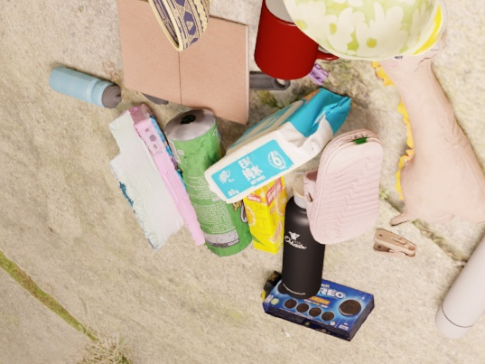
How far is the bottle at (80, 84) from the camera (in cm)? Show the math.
Edges: (49, 76), (121, 99)
Real size across the line of sight ≈ 11.7 cm
Size in pixels = sqrt((121 - 49)^2 + (99 - 76)^2) = 76 px
Focal length ≈ 830 px
Distance = focal length * real size / size in pixels = 830 * 11.7 / 76 = 127.8 cm
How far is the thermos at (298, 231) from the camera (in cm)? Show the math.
Edges: (301, 178), (294, 297)
Real size across the line of sight ≈ 16.8 cm
Size in pixels = sqrt((301 - 294)^2 + (297 - 178)^2) = 119 px
Distance = focal length * real size / size in pixels = 830 * 16.8 / 119 = 117.2 cm
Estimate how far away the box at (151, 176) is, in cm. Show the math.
Edges: (140, 104), (197, 245)
Real size across the line of sight ≈ 23.0 cm
Size in pixels = sqrt((197 - 140)^2 + (245 - 104)^2) = 152 px
Distance = focal length * real size / size in pixels = 830 * 23.0 / 152 = 125.6 cm
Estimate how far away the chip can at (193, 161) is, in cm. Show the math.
Edges: (184, 111), (237, 253)
Real size across the line of sight ≈ 21.3 cm
Size in pixels = sqrt((237 - 184)^2 + (253 - 111)^2) = 152 px
Distance = focal length * real size / size in pixels = 830 * 21.3 / 152 = 116.3 cm
